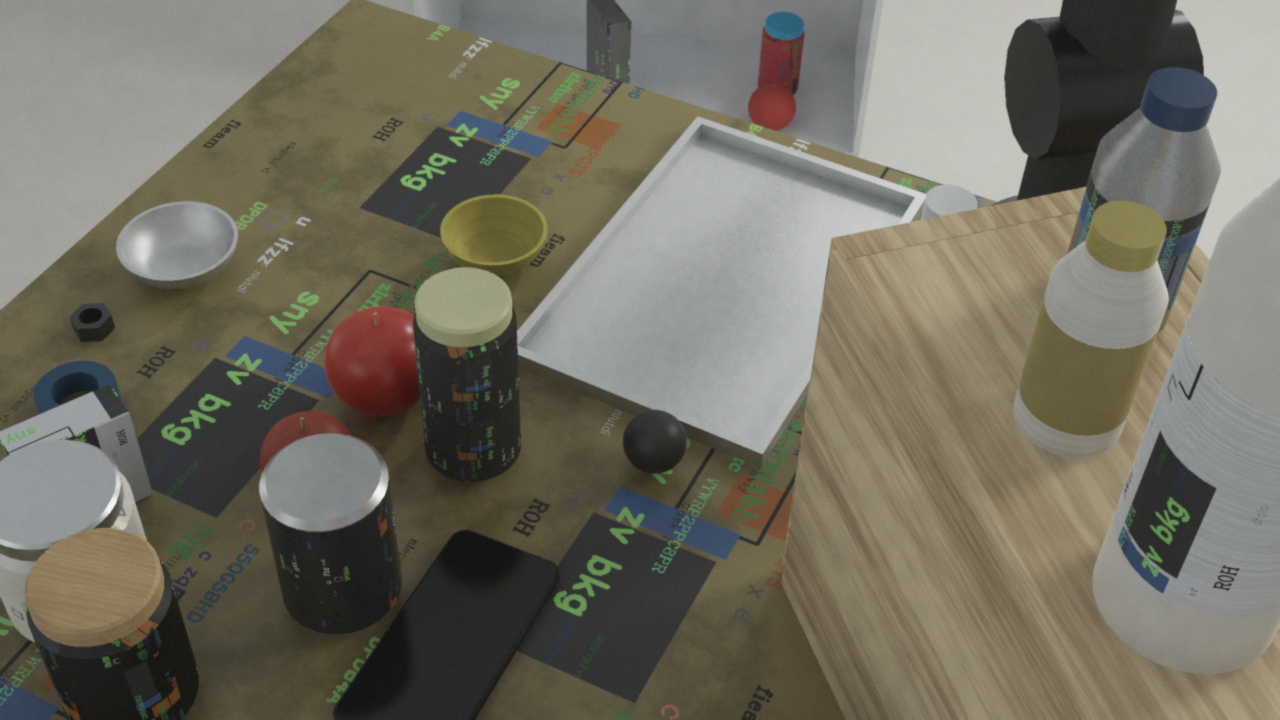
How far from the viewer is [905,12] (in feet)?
9.804

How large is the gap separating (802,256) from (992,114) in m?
1.646

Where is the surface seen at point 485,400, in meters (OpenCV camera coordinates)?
(-0.097, 0.025, 1.020)

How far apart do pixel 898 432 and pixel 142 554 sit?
16.40 inches

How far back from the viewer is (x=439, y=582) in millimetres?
1012

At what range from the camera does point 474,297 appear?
3.271 feet

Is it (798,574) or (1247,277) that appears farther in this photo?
(798,574)

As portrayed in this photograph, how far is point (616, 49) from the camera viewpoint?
2632 millimetres

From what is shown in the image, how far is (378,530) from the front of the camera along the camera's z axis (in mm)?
943

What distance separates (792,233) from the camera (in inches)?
49.61

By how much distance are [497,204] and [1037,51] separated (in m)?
0.417

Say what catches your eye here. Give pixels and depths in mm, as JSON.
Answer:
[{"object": "can", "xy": [332, 532], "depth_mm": 917}, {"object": "tray", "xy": [709, 287], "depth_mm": 1214}]

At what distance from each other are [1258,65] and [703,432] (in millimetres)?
2170

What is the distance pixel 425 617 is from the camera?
0.993 m

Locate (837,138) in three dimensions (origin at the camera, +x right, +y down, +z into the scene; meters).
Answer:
(0.329, -0.369, 2.704)

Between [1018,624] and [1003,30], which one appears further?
[1003,30]

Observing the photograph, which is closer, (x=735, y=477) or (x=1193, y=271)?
(x=1193, y=271)

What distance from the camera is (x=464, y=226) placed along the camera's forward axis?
4.061 ft
